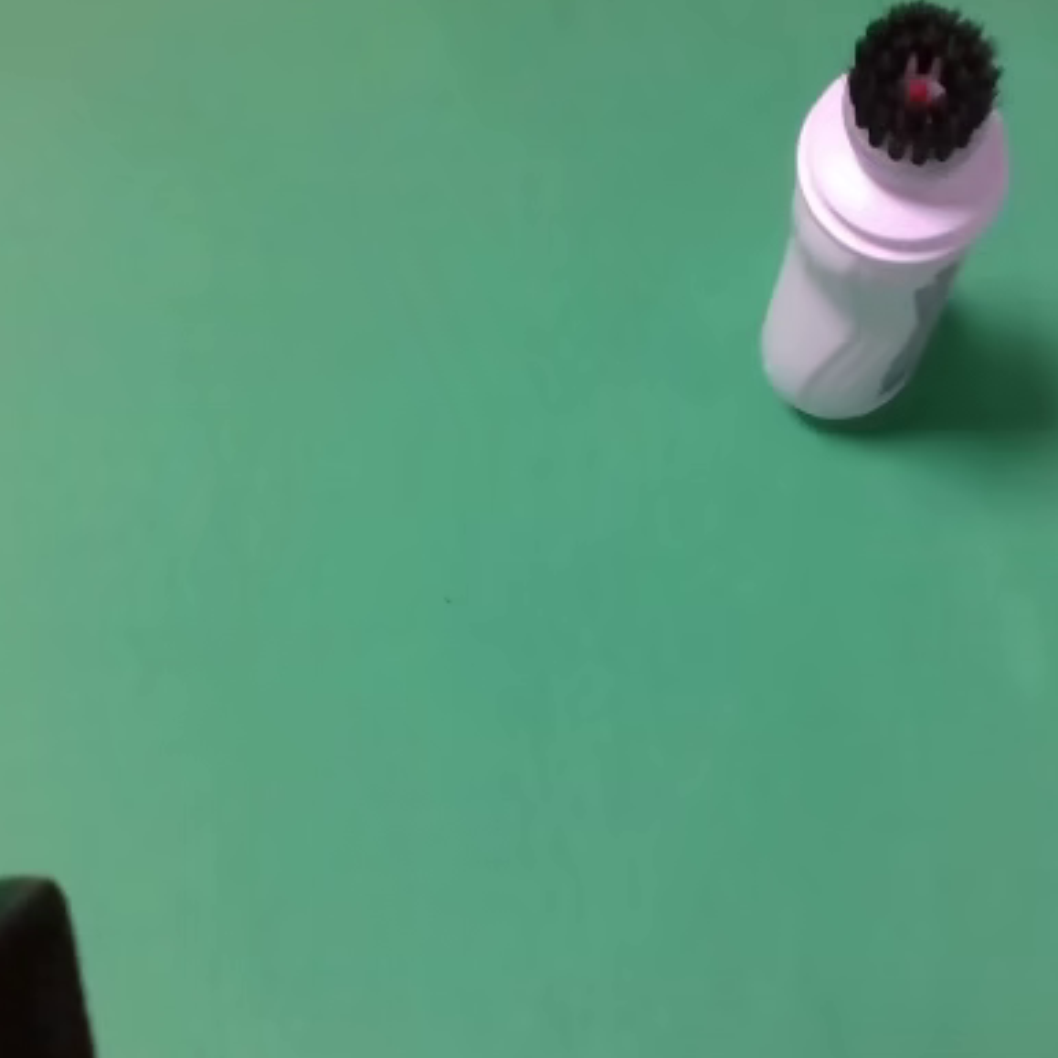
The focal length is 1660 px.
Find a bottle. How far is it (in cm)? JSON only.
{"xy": [900, 157], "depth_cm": 29.8}
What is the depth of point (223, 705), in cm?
41.3
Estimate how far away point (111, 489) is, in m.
0.422
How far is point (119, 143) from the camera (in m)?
0.441
